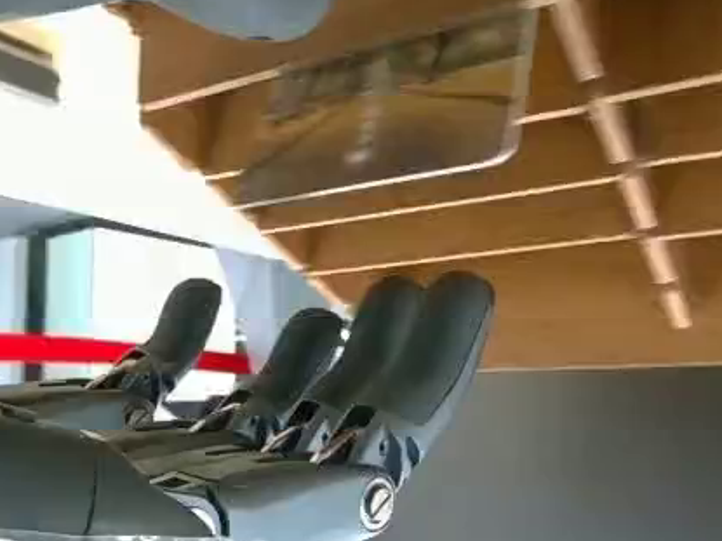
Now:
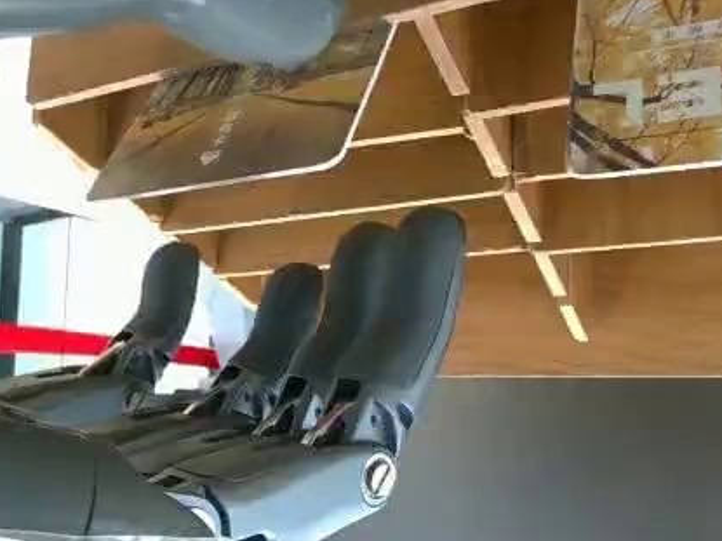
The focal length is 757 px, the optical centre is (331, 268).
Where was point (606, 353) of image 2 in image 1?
[708, 341]
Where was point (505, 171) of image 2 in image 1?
[625, 157]
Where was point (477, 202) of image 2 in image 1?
[592, 189]
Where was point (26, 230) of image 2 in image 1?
[52, 242]
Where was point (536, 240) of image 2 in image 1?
[652, 226]
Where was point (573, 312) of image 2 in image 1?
[678, 299]
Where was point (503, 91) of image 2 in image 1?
[639, 73]
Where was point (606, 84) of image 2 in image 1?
out of view
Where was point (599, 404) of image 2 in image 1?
[686, 394]
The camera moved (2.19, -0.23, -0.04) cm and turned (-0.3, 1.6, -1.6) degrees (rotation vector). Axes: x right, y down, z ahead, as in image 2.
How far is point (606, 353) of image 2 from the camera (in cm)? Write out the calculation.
Match in image 1: (708, 341)
Lens distortion: small
Corrected for the turn = (708, 341) rotated by (0.3, -1.6, 1.6) degrees = (680, 346)
Disparity in x = 680 - 606 = 74 px
Pixels from centre = 680 - 331 = 349 px
Depth = (focal length · move right - pixels from centre · move ahead) / disparity = (757 · 2.19 - 349 · (-0.04)) / 74 = (1657.83 - (-13.96)) / 74 = 1671.79 / 74 = 22.6 cm
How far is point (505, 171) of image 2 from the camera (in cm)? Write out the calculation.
Match in image 1: (625, 157)
Lens distortion: small
Corrected for the turn = (625, 157) rotated by (0.3, -1.6, 1.6) degrees = (604, 162)
Disparity in x = 604 - 505 = 99 px
Pixels from centre = 604 - 331 = 273 px
Depth = (focal length · move right - pixels from centre · move ahead) / disparity = (757 · 2.19 - 273 · (-0.04)) / 99 = (1657.83 - (-10.92)) / 99 = 1668.75 / 99 = 16.9 cm
